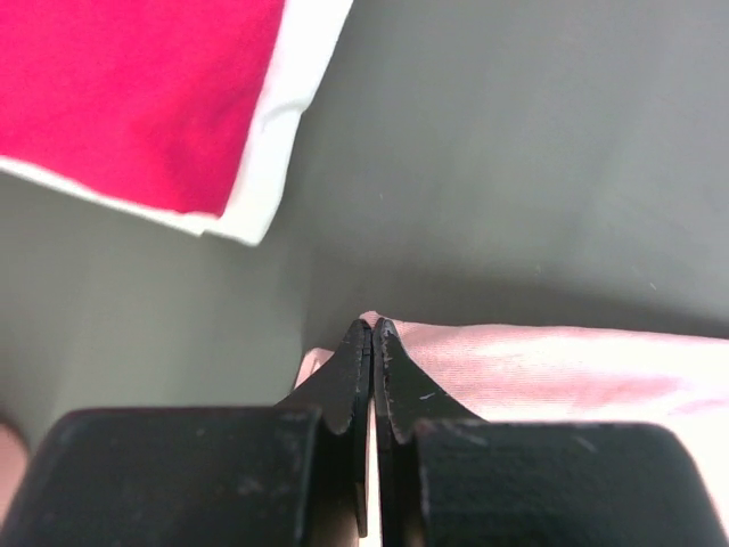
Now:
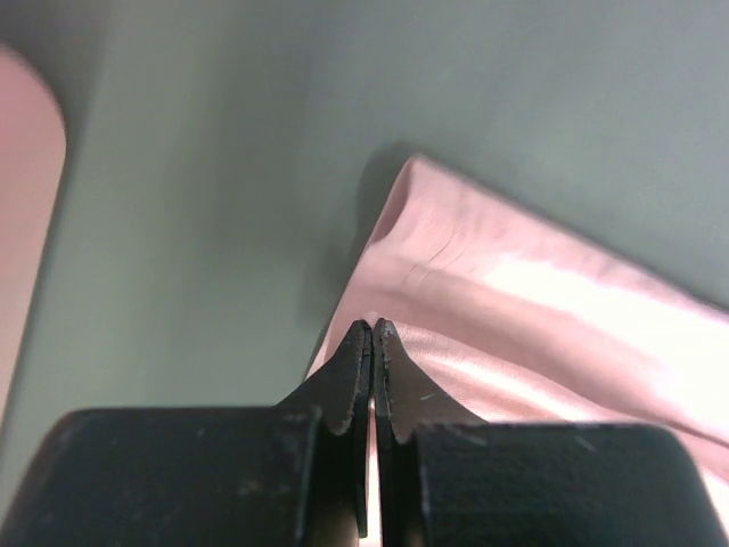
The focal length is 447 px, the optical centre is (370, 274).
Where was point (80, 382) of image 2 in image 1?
out of view
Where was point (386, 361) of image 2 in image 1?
on the gripper
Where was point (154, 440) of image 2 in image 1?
on the gripper
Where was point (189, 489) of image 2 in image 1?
on the gripper
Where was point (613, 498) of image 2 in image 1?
on the gripper
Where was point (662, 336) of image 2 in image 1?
hidden
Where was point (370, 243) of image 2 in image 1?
hidden
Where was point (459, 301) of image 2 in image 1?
hidden
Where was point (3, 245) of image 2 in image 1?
out of view
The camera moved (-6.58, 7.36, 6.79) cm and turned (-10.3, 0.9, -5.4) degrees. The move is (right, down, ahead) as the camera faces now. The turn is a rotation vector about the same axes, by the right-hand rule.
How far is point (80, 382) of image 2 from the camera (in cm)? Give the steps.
Same point in image 1: out of view, so can't triangulate
Depth by eye ≈ 17.4 cm
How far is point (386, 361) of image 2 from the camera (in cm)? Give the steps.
Same point in image 1: it moves with the camera, so can't triangulate
Depth by eye ≈ 10.4 cm
